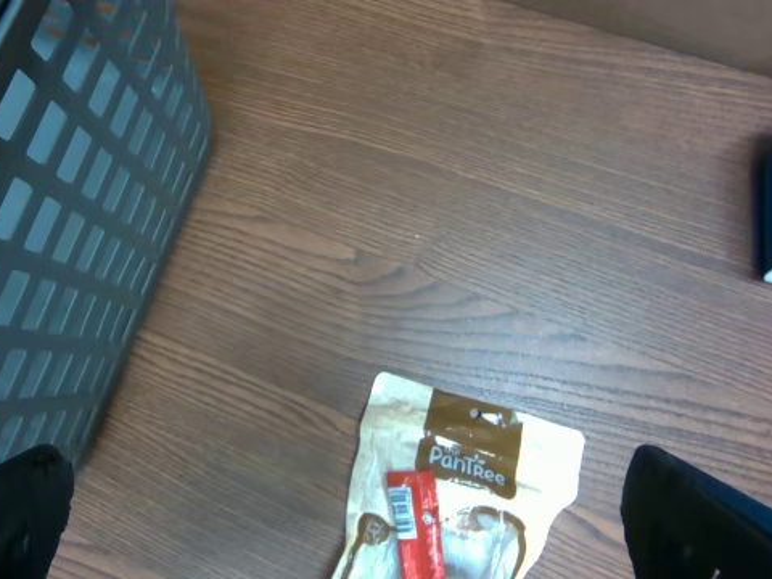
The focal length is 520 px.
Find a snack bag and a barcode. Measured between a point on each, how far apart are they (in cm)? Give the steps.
Snack bag: pixel (467, 465), depth ≈ 36.3 cm
Barcode: pixel (402, 505), depth ≈ 35.6 cm
Offset across the image ≈ 5.2 cm
Depth offset = 36.3 - 35.6 = 0.7 cm
Straight-line distance = √(offset across the image² + depth offset²) = √(5.2² + 0.7²) = 5.2 cm
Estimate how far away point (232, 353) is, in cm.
41.2
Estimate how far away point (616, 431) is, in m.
0.380
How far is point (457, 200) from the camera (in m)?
0.422
